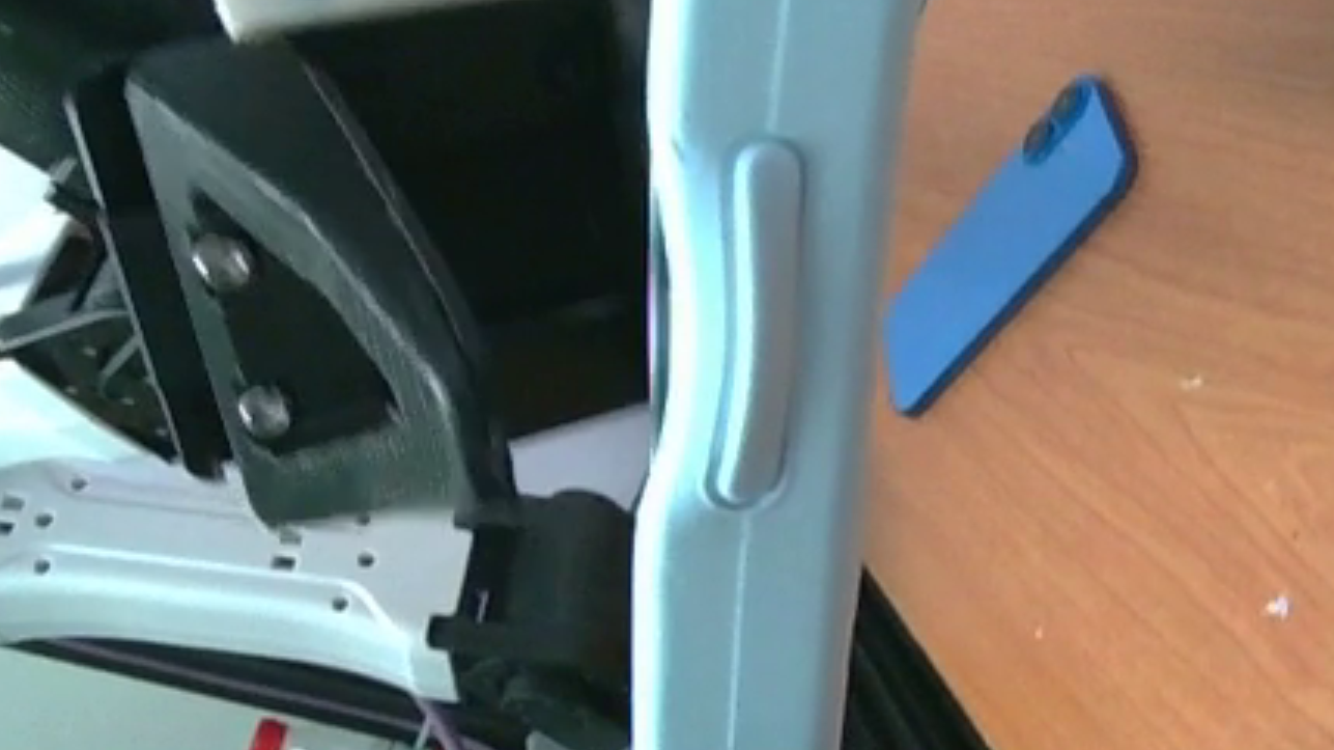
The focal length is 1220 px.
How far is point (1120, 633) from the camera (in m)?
0.359
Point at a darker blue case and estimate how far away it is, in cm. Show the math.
Pixel: (1009, 244)
Edge pixels: (890, 387), (1121, 110)
Span in pixels = sqrt((1121 - 890)^2 + (387 - 110)^2) = 361 px
Actual span ≈ 15.0 cm
Distance from the camera = focal length * actual span / span in pixels = 1220 * 15.0 / 361 = 50.7 cm
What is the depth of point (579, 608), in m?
0.447
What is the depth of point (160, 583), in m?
0.438
